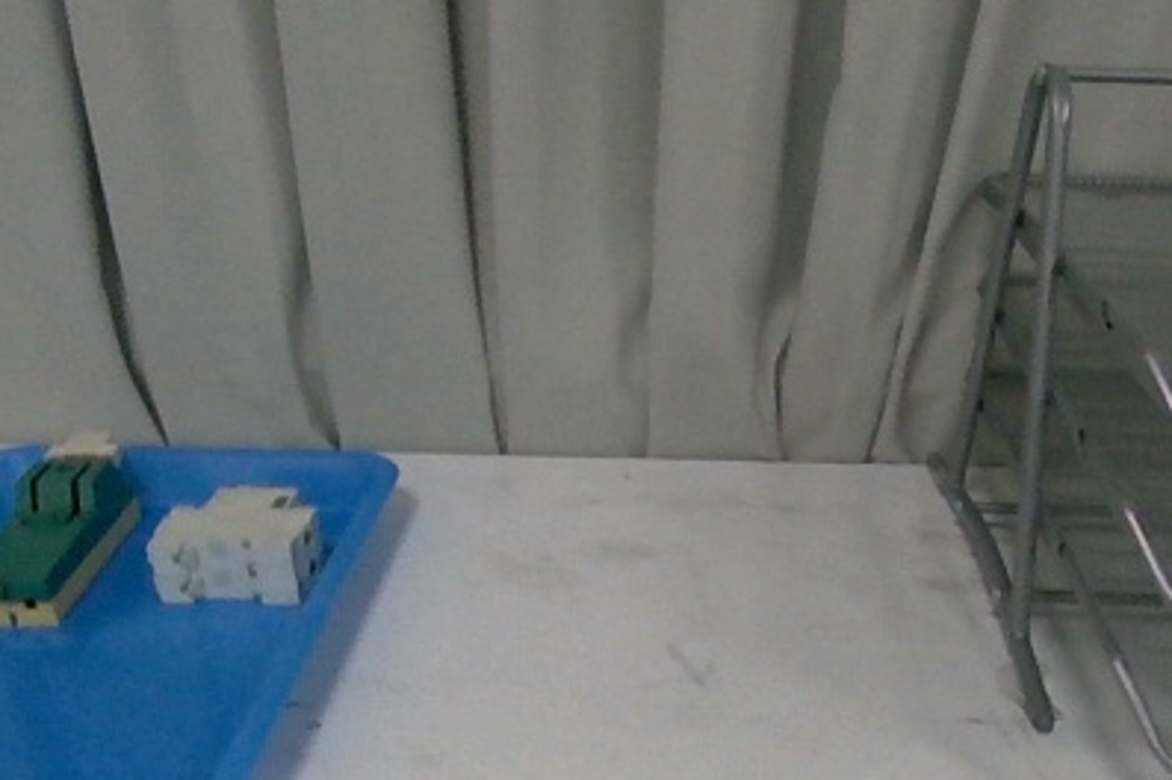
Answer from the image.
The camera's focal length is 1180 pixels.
For someone facing the camera, would it be right to tell them the white blocky component is on their right compared to the green-topped cream block near (x=51, y=539)? Answer: No.
Suppose the white blocky component and the green-topped cream block near (x=51, y=539) switched positions. On which side of the green-topped cream block near (x=51, y=539) would the white blocky component then be, left or right? Answer: Left.
